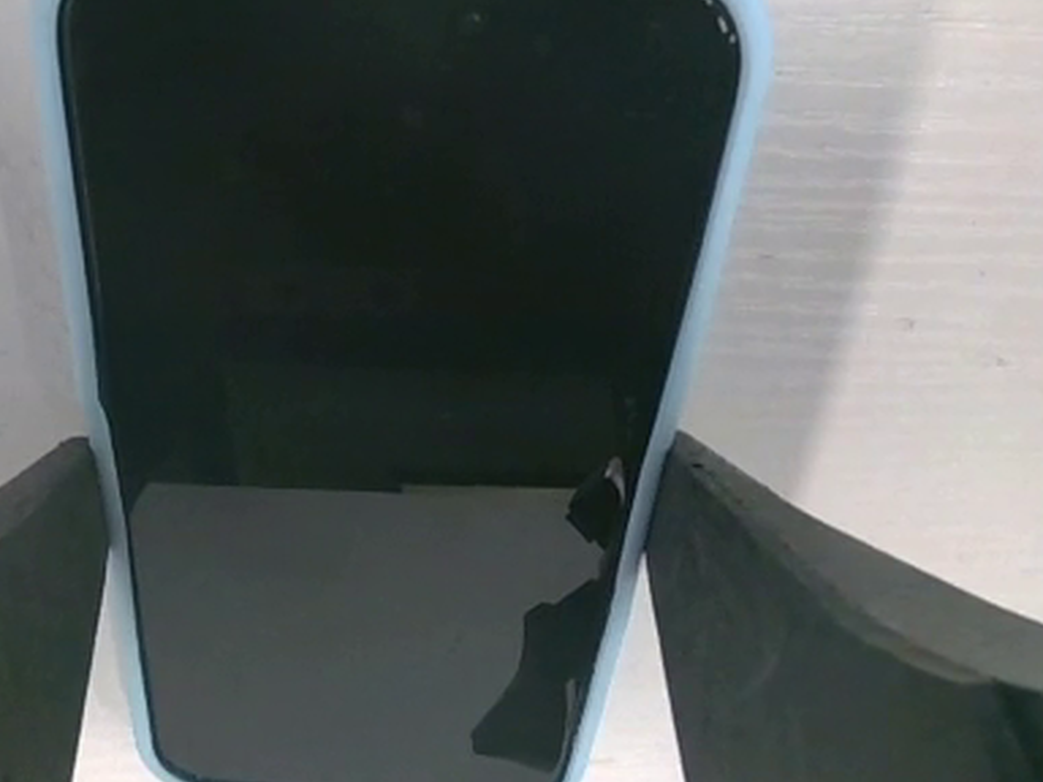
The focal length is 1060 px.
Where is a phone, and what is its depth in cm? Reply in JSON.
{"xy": [389, 207], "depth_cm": 11.4}
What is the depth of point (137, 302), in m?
0.122
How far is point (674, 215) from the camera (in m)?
0.113
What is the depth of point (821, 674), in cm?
8.7
